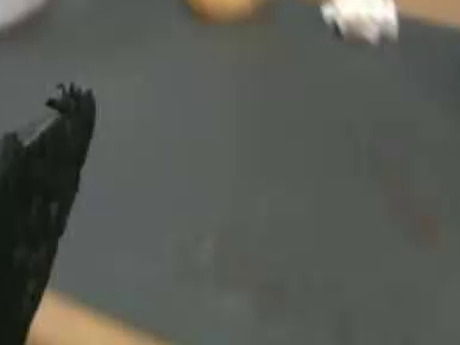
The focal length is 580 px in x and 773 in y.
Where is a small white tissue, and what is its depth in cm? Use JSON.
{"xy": [364, 13], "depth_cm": 52.7}
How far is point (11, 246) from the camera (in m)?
0.095
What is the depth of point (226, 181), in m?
0.350
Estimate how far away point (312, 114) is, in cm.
41.7
